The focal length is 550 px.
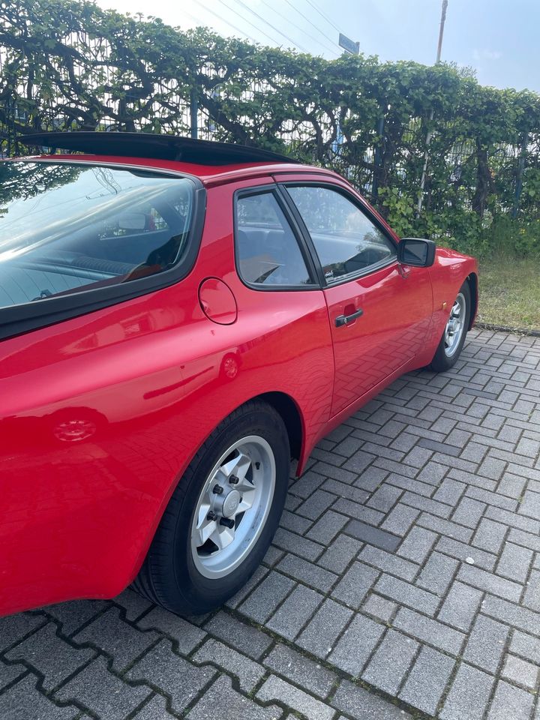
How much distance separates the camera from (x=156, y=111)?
679 centimetres

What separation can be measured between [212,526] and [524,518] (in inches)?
64.8

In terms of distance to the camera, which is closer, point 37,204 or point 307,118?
point 37,204

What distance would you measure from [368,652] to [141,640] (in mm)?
829

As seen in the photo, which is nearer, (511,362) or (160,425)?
(160,425)

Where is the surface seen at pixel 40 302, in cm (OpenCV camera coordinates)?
(-64, -16, 155)

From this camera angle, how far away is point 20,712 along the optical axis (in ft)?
5.71

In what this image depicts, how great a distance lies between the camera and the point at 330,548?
254 centimetres

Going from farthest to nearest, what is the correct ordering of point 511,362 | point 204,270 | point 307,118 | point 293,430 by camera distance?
point 307,118
point 511,362
point 293,430
point 204,270

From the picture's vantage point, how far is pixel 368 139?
26.3 ft

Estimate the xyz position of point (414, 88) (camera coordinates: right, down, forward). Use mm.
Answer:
(2026, -3815, 7770)

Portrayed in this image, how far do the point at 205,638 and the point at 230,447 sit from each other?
0.72 m

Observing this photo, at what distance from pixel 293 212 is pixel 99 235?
97cm

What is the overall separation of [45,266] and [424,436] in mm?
2661

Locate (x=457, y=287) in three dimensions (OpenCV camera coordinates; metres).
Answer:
(1.43, -0.55, 4.24)

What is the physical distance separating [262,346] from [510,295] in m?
5.98

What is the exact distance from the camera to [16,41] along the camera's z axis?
5785 mm

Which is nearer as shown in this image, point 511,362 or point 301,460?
point 301,460

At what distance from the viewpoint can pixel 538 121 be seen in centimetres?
859

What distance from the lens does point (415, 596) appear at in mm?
2271

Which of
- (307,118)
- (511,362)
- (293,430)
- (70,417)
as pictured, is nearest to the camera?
(70,417)

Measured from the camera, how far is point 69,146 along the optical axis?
2.87 metres

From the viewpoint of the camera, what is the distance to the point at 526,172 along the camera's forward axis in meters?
8.82
